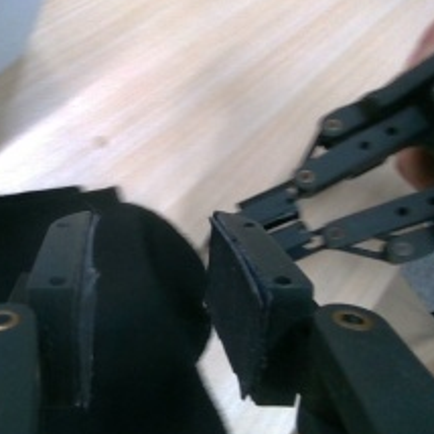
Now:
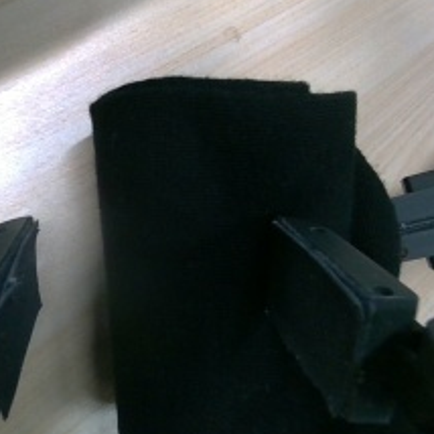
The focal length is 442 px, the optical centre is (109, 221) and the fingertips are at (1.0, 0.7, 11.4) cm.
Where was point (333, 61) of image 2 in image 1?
[183, 150]
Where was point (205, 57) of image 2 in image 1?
[80, 162]
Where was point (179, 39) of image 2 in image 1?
[59, 152]
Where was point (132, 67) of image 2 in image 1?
[24, 178]
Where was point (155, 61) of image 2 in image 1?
[41, 171]
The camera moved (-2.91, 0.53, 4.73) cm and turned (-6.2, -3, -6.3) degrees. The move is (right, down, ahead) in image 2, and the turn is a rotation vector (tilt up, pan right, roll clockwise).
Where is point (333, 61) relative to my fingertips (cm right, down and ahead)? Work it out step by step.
In image 1: (183, 150)
Lens distortion: small
With the camera's turn undone = (183, 150) rotated by (6.2, 3, 6.3) degrees = (219, 109)
Disparity in x = 219 - 333 = -114 px
Pixels from centre = 219 - 109 = 110 px
Depth = (focal length * move right - pixels from centre * move ahead) / disparity = (442 * (-2.91) - 110 * 4.73) / (-114) = (-1286.22 - 520.3) / (-114) = -1806.52 / (-114) = 15.8 cm
Right of the camera = (x - centre x) * depth / focal length = (333 - 109) * 15.8 / 442 = 8.0 cm
Down from the camera = (y - centre y) * depth / focal length = (61 - 221) * 15.8 / 442 = -5.7 cm
From the fingertips = (right, down, depth) - fingertips = (8.0, -5.7, 15.8) - (1.0, 0.7, 11.4) = (7.0, -6.4, 4.4) cm
If I closed now, would that point be between the fingertips? no
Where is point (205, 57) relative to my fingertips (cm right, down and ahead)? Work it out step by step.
In image 1: (80, 162)
Lens distortion: small
With the camera's turn undone = (80, 162) rotated by (6.2, 3, 6.3) degrees = (112, 111)
Disparity in x = 112 - 205 = -93 px
Pixels from centre = 112 - 109 = 3 px
Depth = (focal length * move right - pixels from centre * move ahead) / disparity = (442 * (-2.91) - 3 * 4.73) / (-93) = (-1286.22 - 14.19) / (-93) = -1300.41 / (-93) = 14.0 cm
Right of the camera = (x - centre x) * depth / focal length = (205 - 109) * 14.0 / 442 = 3.0 cm
Down from the camera = (y - centre y) * depth / focal length = (57 - 221) * 14.0 / 442 = -5.2 cm
From the fingertips = (right, down, depth) - fingertips = (3.0, -5.2, 14.0) - (1.0, 0.7, 11.4) = (2.0, -5.9, 2.6) cm
If I closed now, would that point be between the fingertips? no
